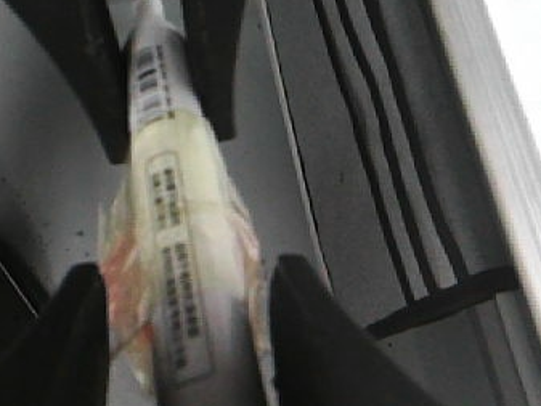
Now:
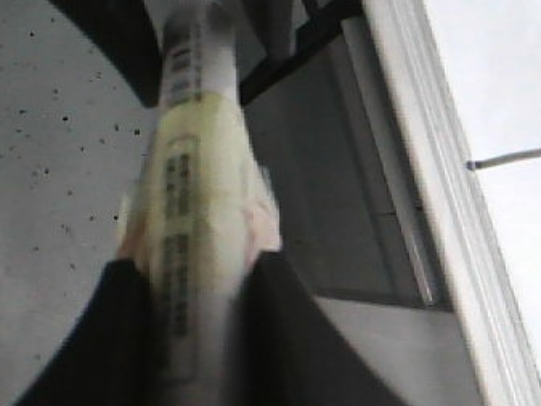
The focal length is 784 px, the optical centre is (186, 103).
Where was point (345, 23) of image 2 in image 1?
[500, 295]
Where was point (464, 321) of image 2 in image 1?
out of view
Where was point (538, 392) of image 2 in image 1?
out of view
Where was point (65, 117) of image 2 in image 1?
hidden
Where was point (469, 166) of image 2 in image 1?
out of view
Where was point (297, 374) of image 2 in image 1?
on the gripper
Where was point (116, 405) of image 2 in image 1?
on the gripper
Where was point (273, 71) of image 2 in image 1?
[413, 319]
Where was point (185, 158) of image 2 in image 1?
moved
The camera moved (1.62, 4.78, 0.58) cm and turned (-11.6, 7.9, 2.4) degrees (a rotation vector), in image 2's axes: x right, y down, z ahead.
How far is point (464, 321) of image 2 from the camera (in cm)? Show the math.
Same point in image 1: out of view, so can't triangulate
Estimated depth ≈ 27.2 cm
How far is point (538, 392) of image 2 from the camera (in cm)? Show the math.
Same point in image 1: out of view, so can't triangulate
Estimated depth ≈ 26.2 cm
